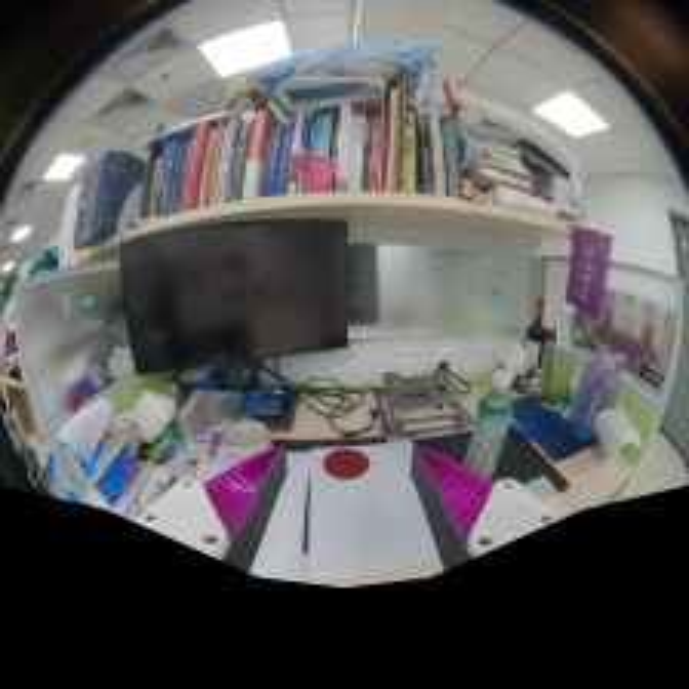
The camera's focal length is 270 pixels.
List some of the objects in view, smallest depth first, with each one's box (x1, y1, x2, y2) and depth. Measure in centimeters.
- white paper sheet: [249, 452, 311, 581], 27.9 cm
- white paper sheet: [308, 443, 440, 578], 33.8 cm
- book: [335, 105, 354, 191], 40.6 cm
- book: [348, 105, 366, 191], 41.1 cm
- book: [215, 114, 240, 206], 41.8 cm
- book: [228, 111, 255, 200], 42.8 cm
- book: [181, 120, 212, 212], 42.8 cm
- book: [243, 108, 271, 200], 43.0 cm
- book: [366, 114, 384, 191], 44.1 cm
- book: [277, 123, 295, 194], 45.4 cm
- book: [261, 123, 283, 197], 46.6 cm
- dark red disc: [323, 449, 369, 480], 47.4 cm
- black computer monitor: [120, 221, 348, 375], 55.1 cm
- dark wine bottle: [526, 298, 544, 369], 67.9 cm

